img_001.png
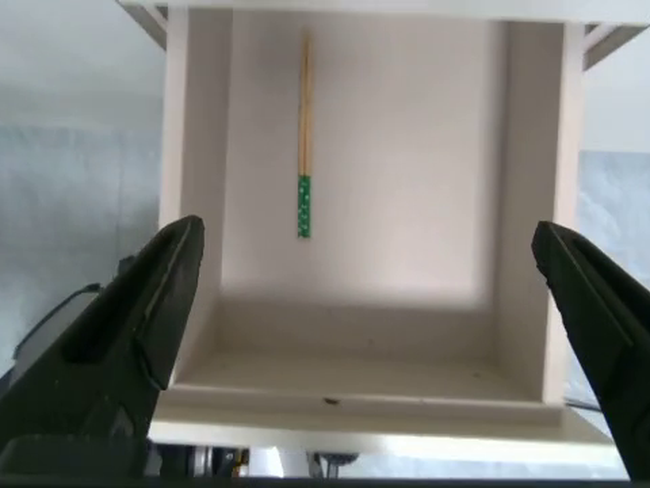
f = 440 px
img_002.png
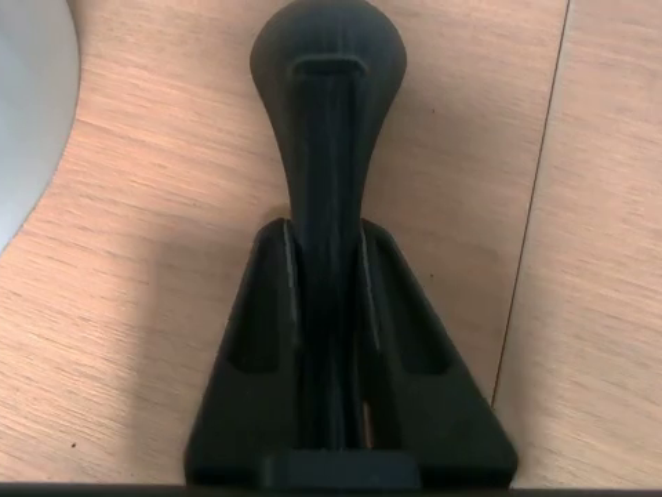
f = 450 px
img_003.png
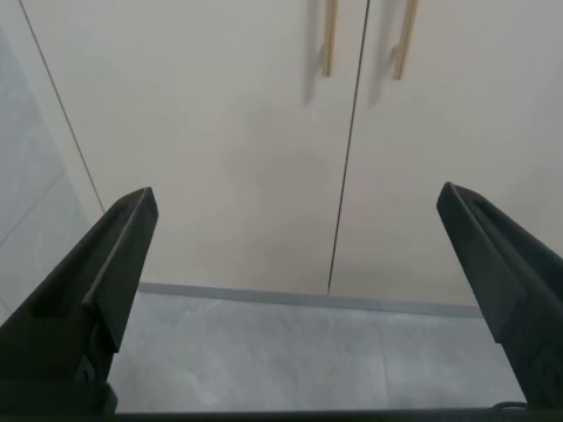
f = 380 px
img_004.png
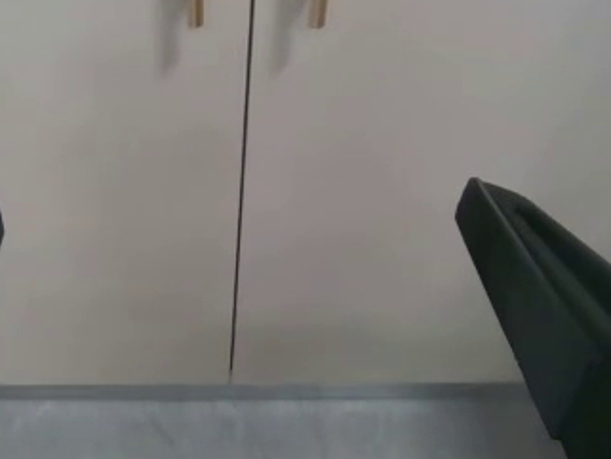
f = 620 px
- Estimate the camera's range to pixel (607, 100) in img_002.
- Maybe 16.4 cm.
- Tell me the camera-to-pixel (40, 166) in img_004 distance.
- Pixel (40, 166) in img_004 sits about 47.1 cm away.
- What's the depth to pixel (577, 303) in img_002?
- Approximately 14.1 cm.
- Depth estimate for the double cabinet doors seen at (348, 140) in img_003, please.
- About 51.6 cm.
